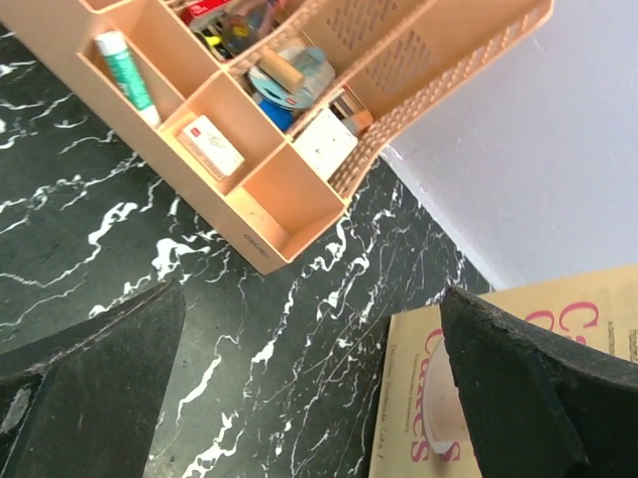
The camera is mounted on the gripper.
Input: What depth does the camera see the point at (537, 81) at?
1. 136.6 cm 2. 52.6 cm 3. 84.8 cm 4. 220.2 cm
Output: 2.
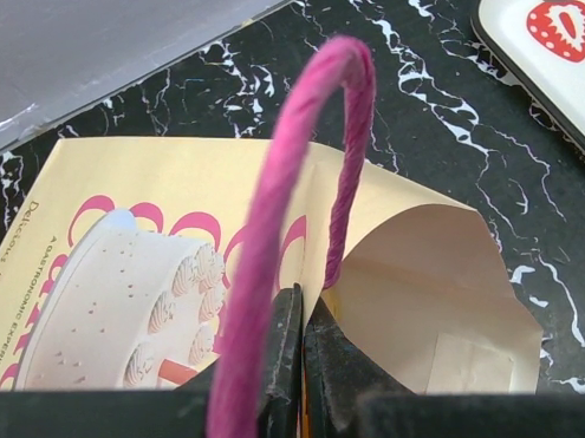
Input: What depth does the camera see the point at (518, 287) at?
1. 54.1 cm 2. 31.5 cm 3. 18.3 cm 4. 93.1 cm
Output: 2.
